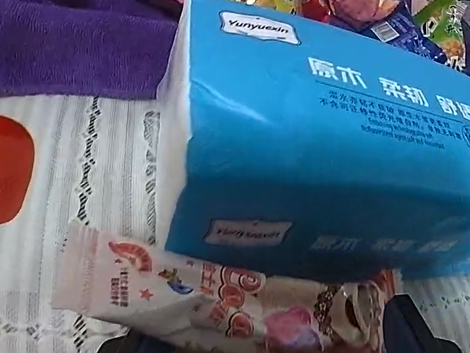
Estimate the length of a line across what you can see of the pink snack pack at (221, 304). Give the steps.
True size: about 2.3 cm
Opposite edges: (214, 349), (228, 267)
Size in the image = sqrt((228 - 214)^2 + (349 - 267)^2) = 83 px
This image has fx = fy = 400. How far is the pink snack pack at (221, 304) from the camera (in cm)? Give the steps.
Distance = focal length * true size / size in the image = 400 * 2.3 / 83 = 11.1 cm
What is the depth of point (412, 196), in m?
0.116
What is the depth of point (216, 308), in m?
0.099
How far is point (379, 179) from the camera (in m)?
0.110
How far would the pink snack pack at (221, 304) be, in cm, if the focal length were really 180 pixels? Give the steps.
Distance = focal length * true size / size in the image = 180 * 2.3 / 83 = 5.0 cm
